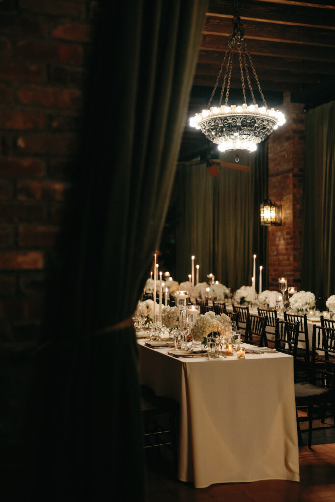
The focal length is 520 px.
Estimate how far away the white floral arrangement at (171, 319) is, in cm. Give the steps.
Endpoints: (169, 306), (169, 330)
Physical size ≈ 20.3 cm
Size in the image = 330 − 306 = 24 px
Distance from the camera = focal length × physical size / size in the image = 520 × 20.3 / 24 = 439.8 cm
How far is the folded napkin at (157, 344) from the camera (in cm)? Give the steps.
Endpoints: (144, 344), (174, 343)
Physical size ≈ 23.0 cm
Size in the image = √((174 − 144)² + (344 − 343)²) = 30 px
Distance from the camera = focal length × physical size / size in the image = 520 × 23.0 / 30 = 398.7 cm
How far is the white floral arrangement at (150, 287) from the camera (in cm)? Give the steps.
Endpoints: (144, 289), (159, 289)
Physical size ≈ 24.8 cm
Size in the image = 159 − 144 = 15 px
Distance from the camera = focal length × physical size / size in the image = 520 × 24.8 / 15 = 859.7 cm
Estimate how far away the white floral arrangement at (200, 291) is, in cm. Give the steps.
Endpoints: (202, 282), (202, 299)
Physical size ≈ 26.9 cm
Size in the image = 299 − 282 = 17 px
Distance from the camera = focal length × physical size / size in the image = 520 × 26.9 / 17 = 822.8 cm
